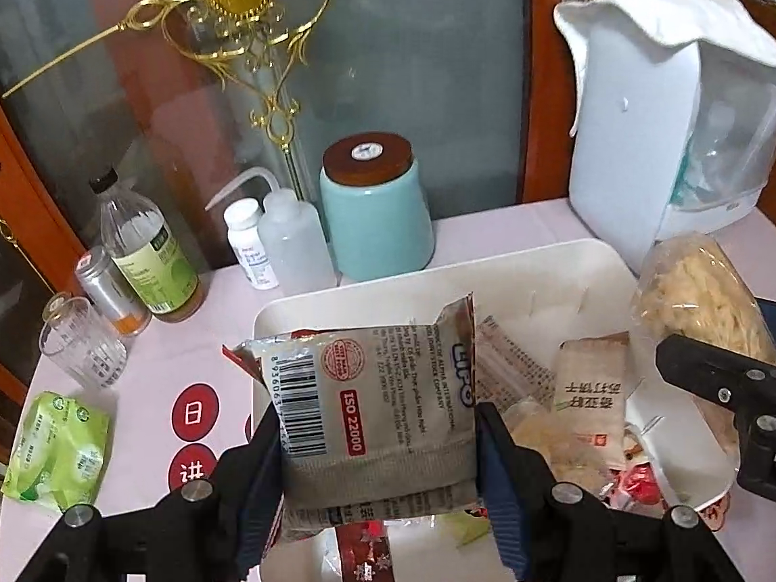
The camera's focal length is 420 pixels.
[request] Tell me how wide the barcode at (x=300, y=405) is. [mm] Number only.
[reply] 11
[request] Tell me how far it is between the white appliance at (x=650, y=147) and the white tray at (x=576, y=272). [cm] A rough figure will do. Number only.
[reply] 14
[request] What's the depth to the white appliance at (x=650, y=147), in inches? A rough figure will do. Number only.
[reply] 11
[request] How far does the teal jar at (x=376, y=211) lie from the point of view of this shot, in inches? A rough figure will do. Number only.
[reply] 15
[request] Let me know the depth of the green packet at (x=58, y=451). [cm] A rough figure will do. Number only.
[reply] 31
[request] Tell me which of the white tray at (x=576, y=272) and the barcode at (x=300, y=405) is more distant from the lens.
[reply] white tray
